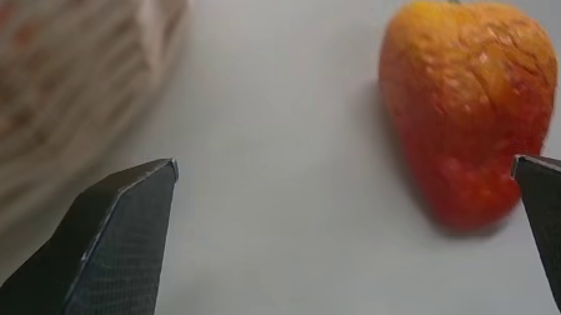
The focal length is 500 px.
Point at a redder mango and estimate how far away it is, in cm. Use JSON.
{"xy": [466, 68], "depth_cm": 14.2}
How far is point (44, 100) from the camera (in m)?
0.12
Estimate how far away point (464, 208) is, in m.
0.15
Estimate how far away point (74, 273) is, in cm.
6.1
